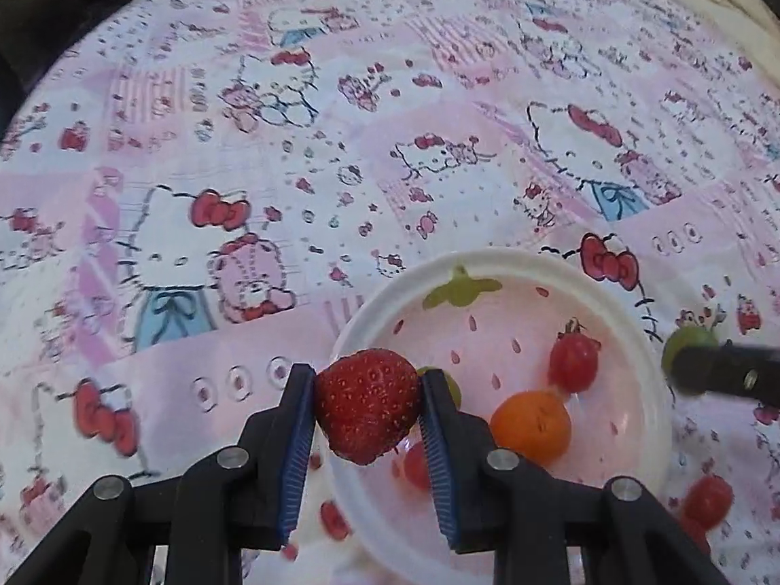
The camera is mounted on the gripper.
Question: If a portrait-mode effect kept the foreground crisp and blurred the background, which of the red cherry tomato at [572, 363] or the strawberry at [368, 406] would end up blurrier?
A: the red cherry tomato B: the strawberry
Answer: A: the red cherry tomato

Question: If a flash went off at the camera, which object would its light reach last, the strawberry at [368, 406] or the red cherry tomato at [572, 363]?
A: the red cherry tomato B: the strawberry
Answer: A: the red cherry tomato

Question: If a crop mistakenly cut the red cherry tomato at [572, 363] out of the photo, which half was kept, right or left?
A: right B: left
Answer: B: left

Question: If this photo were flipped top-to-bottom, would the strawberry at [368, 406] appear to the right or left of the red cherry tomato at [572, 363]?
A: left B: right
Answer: A: left

